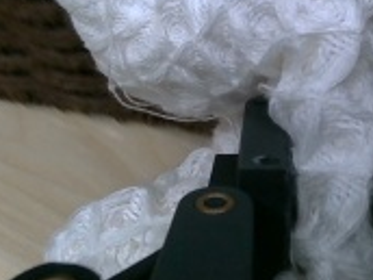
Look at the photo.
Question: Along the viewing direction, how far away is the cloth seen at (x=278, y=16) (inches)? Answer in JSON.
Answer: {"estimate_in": 3.0}

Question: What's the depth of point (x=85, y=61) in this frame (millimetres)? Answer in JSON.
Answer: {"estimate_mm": 168}

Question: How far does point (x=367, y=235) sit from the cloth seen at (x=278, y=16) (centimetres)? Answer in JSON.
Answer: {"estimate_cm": 4.0}

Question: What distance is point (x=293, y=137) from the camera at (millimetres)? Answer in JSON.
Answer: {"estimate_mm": 82}

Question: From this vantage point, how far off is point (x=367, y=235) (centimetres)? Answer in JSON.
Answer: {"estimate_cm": 7.6}

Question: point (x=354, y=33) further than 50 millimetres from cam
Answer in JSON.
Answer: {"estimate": true}

